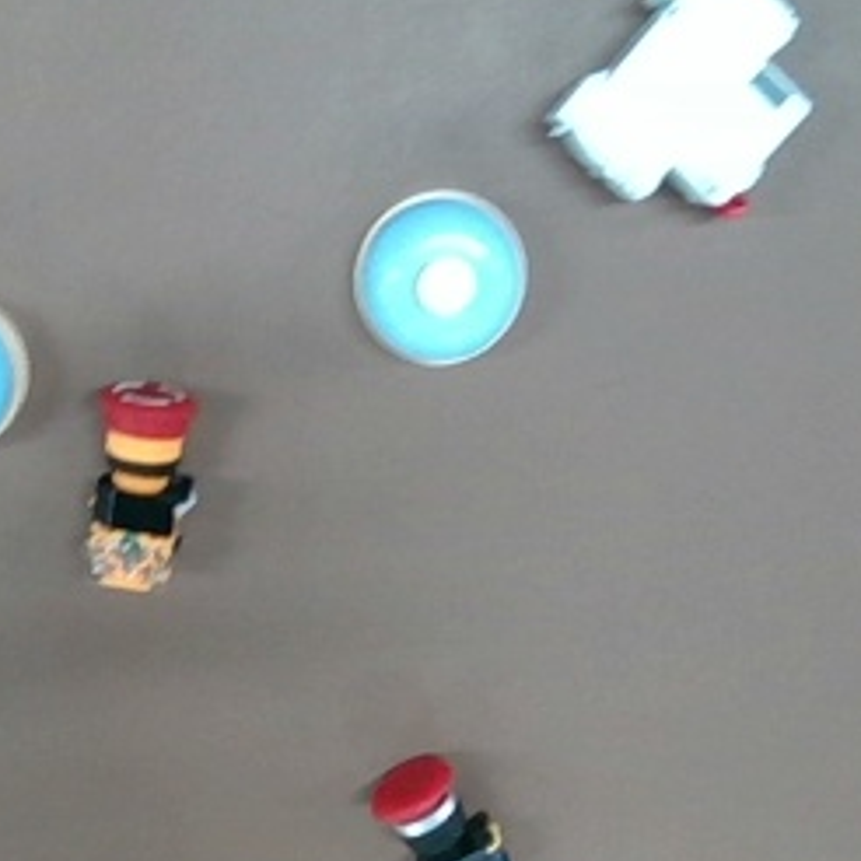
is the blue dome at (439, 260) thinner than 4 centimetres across No.
